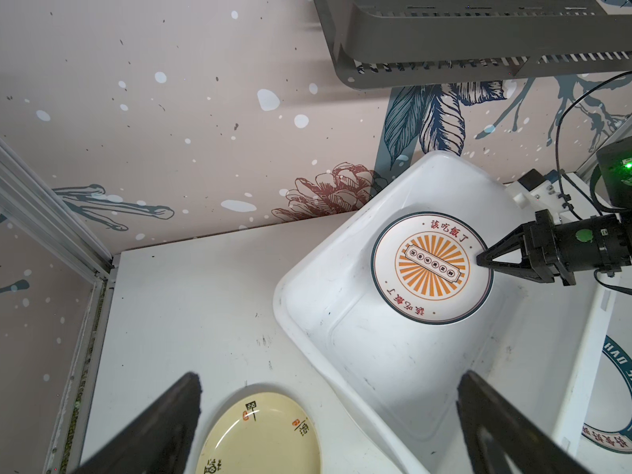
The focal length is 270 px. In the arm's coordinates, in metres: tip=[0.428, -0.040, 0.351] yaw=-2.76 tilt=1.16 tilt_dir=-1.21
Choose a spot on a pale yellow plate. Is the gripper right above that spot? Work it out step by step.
Pale yellow plate: at (262, 437)
Where the gripper would land: (310, 445)
Gap right in the image ≈ -0.063 m
Gap up in the image ≈ 0.009 m
Image right, in the arm's axes = (cos(yaw), sin(yaw)) = (cos(-2.76), sin(-2.76)) = (-0.928, -0.372)
Image up, in the arm's axes = (-sin(yaw), cos(yaw)) = (0.372, -0.928)
Move = gap right · image right + gap up · image up = -0.063 · (-0.928, -0.372) + 0.009 · (0.372, -0.928) = (0.062, 0.015) m
New position = tip + move = (0.428, -0.040) + (0.062, 0.015) = (0.490, -0.025) m
Length of the move = √(0.062² + 0.015²) = 0.064 m
Lined up (within 0.02 m)? 0.064 ≥ 0.02, so no
